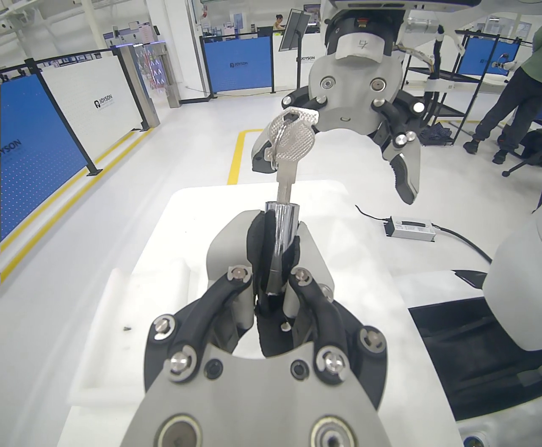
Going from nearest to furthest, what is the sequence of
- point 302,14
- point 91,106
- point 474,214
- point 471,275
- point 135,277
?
point 135,277, point 471,275, point 474,214, point 302,14, point 91,106

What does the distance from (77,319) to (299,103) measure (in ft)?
4.87

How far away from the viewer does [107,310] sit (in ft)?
1.20

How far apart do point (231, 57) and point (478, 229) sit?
4.99 meters

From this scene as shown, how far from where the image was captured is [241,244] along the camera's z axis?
92 mm

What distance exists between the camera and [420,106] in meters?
0.15

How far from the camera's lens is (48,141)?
5.816 ft

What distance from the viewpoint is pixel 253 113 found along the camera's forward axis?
3489mm

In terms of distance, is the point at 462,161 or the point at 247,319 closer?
the point at 247,319

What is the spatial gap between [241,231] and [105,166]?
3.14 metres

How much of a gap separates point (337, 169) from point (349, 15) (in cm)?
202.1

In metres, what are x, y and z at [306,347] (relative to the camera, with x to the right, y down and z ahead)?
(0.015, 0.039, 0.065)

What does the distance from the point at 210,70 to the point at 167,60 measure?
87.4 centimetres

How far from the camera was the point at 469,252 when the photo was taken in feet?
3.85

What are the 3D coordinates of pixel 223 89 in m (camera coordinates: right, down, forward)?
(-0.819, -3.145, 4.518)

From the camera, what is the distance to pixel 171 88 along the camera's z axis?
160.77 inches

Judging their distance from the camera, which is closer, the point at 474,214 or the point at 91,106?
the point at 474,214

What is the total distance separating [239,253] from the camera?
9.0 cm

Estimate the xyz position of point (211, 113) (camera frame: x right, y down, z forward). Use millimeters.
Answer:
(-917, -2173, 3797)

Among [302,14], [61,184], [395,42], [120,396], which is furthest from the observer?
[61,184]

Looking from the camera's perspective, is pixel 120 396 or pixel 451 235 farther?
pixel 451 235

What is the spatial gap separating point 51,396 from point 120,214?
4.238ft

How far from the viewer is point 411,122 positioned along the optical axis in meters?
0.16
